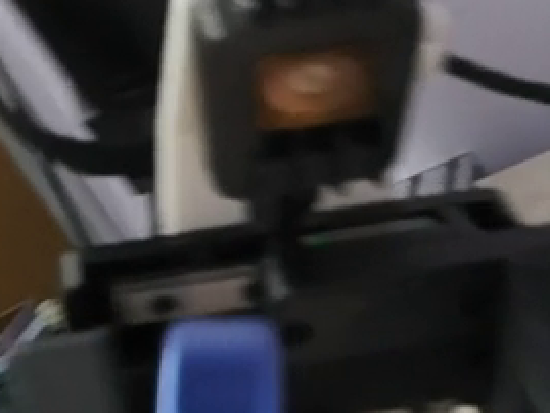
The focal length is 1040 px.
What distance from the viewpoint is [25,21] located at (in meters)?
0.257

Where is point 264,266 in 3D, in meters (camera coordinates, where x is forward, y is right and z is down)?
(0.216, -0.002, 0.012)

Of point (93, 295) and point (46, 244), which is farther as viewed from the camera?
point (46, 244)

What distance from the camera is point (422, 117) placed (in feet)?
2.481

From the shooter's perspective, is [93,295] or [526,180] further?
[526,180]

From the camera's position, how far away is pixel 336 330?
0.208 m

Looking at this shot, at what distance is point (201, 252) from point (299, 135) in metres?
0.052

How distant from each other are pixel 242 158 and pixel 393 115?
0.087 feet

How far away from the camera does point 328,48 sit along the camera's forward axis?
0.521 feet

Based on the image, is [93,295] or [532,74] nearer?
[93,295]

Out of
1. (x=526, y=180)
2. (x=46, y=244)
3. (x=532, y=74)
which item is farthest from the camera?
(x=46, y=244)

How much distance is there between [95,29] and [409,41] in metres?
0.111

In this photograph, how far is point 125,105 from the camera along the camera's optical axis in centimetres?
26.5

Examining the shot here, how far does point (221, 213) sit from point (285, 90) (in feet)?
0.237

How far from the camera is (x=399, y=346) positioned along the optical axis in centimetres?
21.6

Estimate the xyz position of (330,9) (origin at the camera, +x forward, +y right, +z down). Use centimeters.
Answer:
(15.2, 0.8, -2.9)

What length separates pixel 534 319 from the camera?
197mm

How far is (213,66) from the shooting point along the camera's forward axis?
15.7 centimetres

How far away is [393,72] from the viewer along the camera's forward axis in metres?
0.167

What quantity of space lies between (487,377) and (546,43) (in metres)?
0.507

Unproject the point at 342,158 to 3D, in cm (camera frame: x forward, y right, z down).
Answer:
(18.1, 1.2, -0.8)

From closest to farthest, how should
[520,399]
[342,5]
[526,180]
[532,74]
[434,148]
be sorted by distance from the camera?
[342,5], [520,399], [526,180], [532,74], [434,148]

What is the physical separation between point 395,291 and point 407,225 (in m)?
0.020
